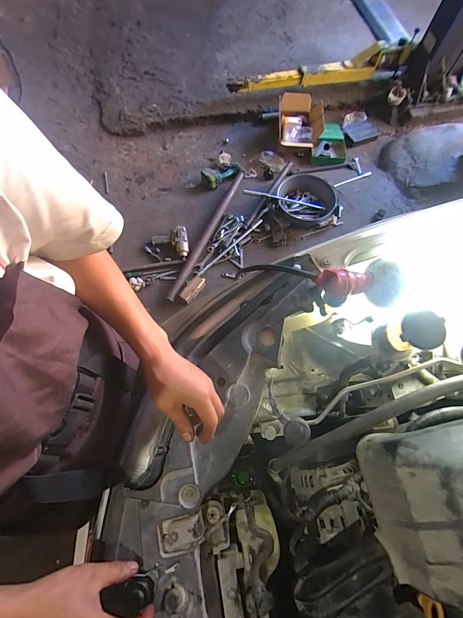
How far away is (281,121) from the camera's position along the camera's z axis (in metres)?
2.157

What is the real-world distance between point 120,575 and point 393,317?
2.050 ft

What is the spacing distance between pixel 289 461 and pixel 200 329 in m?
0.279

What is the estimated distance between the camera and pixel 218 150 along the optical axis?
2264 mm

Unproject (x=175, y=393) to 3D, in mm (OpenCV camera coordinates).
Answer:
(-70, 106, 356)

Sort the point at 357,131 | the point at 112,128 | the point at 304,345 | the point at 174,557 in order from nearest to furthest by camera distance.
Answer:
the point at 174,557
the point at 304,345
the point at 357,131
the point at 112,128

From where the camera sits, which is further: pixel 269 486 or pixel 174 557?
pixel 269 486

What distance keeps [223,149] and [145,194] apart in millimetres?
747

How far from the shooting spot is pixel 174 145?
2.288 meters

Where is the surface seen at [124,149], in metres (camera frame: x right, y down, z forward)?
(-0.827, -1.232, 2.186)

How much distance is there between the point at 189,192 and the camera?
202.2 cm

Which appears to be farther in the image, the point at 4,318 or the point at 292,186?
the point at 292,186

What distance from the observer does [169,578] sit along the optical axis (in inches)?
15.35

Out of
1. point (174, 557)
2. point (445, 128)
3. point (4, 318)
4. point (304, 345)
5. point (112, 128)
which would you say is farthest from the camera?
point (112, 128)

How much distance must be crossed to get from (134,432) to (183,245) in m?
1.312

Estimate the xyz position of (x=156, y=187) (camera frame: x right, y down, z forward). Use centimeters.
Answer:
(-54.3, -87.4, 204.3)

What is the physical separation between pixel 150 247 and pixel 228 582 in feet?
5.009

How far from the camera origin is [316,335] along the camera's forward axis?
0.687 metres

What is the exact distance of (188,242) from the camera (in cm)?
165.3

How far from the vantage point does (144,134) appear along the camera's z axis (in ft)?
7.481

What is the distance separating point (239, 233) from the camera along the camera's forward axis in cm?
173.5

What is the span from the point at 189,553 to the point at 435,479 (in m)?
0.345

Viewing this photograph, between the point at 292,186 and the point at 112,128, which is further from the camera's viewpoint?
the point at 112,128
